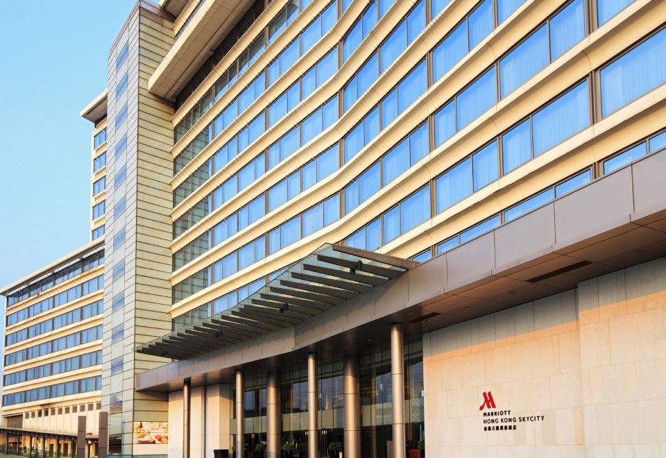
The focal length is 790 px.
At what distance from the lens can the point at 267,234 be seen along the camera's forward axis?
145 ft

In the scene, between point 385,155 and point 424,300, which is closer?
point 424,300

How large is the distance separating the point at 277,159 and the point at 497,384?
21563 mm

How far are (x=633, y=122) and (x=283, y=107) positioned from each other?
2557 centimetres

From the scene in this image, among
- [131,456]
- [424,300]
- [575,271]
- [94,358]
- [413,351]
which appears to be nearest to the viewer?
[575,271]

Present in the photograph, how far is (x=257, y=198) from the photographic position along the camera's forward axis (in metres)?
45.9

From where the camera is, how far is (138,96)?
58.8 m

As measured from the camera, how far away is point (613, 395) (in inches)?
814

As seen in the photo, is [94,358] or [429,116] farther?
[94,358]

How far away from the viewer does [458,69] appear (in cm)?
2797

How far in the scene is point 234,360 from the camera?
42188mm

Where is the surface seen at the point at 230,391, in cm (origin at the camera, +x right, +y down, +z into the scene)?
(-642, 1020, 4978)

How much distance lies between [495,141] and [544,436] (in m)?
9.55

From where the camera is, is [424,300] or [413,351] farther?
[413,351]

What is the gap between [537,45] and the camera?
24.6 metres

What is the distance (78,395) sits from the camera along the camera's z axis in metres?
77.8

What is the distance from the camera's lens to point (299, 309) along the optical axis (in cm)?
3309

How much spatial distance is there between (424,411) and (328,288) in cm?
589

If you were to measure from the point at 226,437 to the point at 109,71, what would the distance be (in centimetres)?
3341

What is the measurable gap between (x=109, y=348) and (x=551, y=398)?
40810mm

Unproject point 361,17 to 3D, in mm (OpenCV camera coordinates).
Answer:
(1291, -9472, 35594)

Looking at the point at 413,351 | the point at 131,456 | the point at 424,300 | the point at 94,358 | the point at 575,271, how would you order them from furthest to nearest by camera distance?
the point at 94,358 > the point at 131,456 > the point at 413,351 > the point at 424,300 > the point at 575,271

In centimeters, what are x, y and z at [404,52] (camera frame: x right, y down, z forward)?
(284, -698, 3138)
